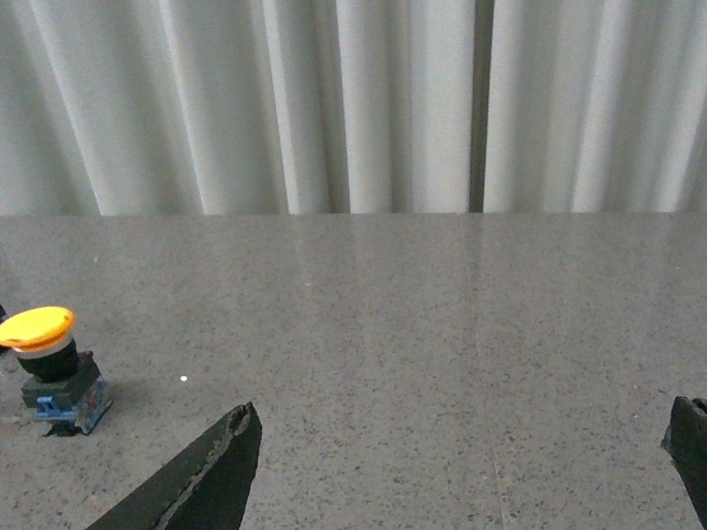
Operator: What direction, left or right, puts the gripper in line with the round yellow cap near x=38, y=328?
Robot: left
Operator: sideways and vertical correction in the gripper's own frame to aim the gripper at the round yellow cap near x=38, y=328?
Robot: It's 22.1 centimetres left and 8.7 centimetres down in the gripper's frame.
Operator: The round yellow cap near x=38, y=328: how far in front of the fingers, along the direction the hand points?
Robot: 16.6 centimetres in the pointing direction.
